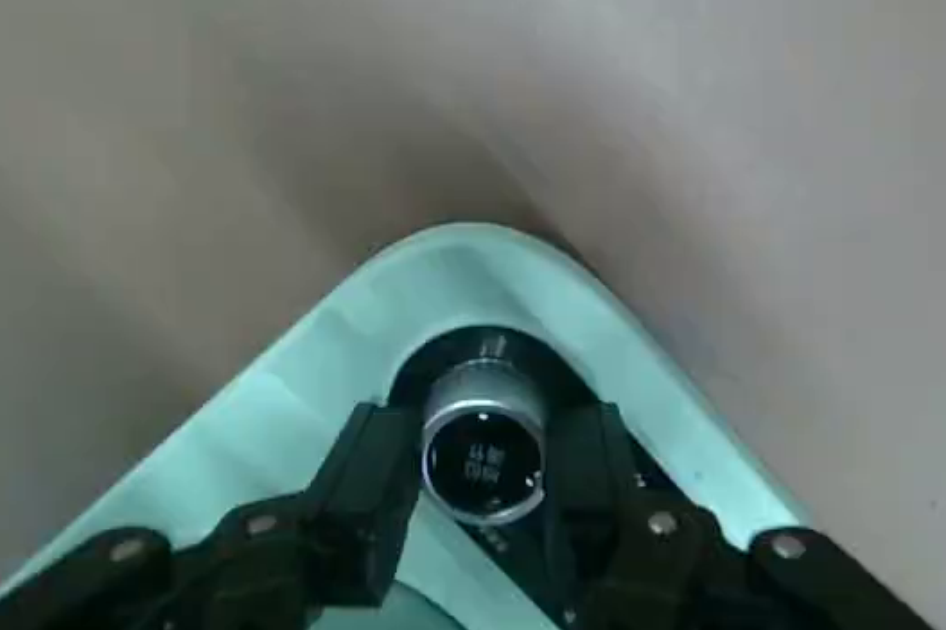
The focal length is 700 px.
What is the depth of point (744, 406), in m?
0.230
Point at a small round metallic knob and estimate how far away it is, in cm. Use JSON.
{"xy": [483, 428], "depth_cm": 15.6}
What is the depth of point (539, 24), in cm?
21.0
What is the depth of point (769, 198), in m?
0.218
